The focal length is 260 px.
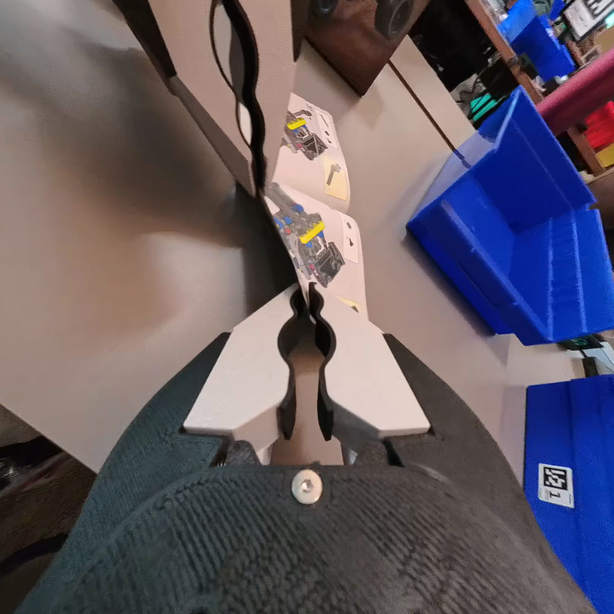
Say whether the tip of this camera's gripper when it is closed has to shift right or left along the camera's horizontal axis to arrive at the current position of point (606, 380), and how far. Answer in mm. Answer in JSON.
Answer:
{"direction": "right", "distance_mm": 361}

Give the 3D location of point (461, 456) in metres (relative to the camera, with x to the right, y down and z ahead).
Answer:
(0.035, 0.034, 0.058)

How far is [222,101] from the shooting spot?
120 millimetres

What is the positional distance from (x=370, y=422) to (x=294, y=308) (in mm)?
59

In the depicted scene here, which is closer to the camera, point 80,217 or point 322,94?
point 80,217

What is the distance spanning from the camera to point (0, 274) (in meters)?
0.116

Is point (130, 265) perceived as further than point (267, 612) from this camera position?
Yes

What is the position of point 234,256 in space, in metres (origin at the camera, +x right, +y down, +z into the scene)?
(-0.050, -0.034, 0.177)

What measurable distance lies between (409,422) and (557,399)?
422 mm

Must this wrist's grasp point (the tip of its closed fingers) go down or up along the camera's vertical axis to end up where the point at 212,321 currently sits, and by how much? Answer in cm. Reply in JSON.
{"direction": "down", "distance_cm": 2.3}

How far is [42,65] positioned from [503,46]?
5.536 feet

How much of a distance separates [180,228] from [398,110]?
15.20 inches

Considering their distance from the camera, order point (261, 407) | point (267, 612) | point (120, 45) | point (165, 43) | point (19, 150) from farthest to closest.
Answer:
point (120, 45) > point (19, 150) > point (165, 43) > point (261, 407) > point (267, 612)

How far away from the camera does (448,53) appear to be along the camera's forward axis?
4.440ft

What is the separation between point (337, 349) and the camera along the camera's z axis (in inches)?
3.44

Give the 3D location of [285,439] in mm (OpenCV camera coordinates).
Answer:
(-12, 76, 148)

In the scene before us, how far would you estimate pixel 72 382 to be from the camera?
117 millimetres

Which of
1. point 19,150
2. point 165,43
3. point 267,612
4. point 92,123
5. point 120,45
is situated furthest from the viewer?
point 120,45

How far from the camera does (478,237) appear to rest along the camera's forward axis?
0.381 meters

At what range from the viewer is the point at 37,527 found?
59.7 centimetres

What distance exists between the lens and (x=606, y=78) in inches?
13.66

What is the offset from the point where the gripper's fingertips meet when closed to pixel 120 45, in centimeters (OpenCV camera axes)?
(-13.1, -16.9, 2.8)

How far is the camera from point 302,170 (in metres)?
0.214

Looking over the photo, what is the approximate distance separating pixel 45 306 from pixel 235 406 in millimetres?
118

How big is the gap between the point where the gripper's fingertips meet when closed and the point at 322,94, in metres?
0.263

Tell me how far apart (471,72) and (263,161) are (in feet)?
6.304
